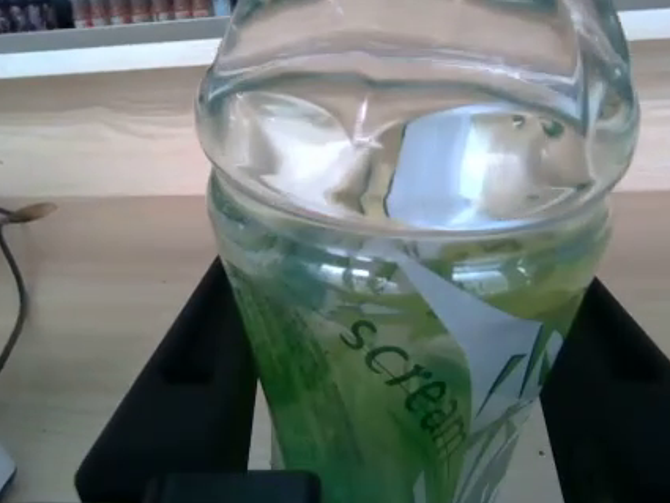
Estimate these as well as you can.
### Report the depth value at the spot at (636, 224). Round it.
42 centimeters

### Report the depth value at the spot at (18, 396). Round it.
34 centimeters

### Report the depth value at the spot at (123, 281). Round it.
44 centimeters

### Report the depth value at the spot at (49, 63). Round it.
40 centimeters

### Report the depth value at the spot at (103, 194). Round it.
60 centimeters

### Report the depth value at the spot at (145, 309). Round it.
40 centimeters

